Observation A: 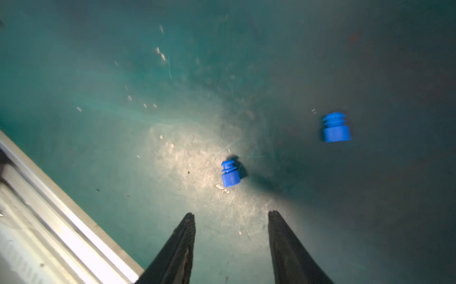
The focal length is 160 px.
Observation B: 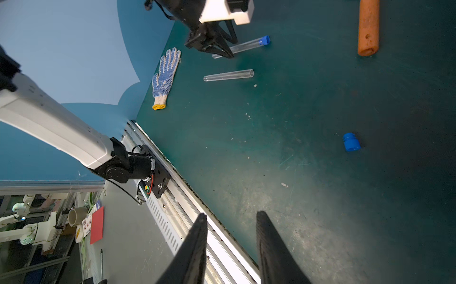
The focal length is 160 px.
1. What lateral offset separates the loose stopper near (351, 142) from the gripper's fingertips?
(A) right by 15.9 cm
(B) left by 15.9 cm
A
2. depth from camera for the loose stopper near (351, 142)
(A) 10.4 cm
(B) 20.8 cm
B
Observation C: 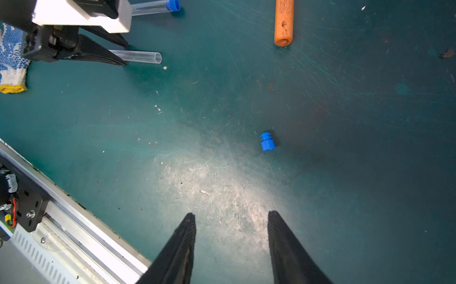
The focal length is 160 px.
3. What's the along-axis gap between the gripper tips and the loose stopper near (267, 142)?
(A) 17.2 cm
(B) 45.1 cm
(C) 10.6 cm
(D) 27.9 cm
C
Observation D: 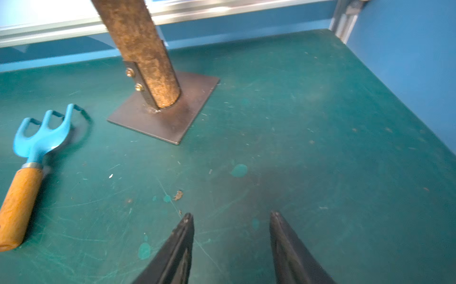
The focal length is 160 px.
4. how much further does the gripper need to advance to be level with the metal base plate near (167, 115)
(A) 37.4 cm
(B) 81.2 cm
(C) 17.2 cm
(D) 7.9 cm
C
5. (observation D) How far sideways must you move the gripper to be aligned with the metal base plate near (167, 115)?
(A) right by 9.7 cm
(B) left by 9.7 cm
B
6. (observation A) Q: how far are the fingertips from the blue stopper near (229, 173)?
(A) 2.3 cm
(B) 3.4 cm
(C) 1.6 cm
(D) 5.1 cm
D
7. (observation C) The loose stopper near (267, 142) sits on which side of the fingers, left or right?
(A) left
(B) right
B
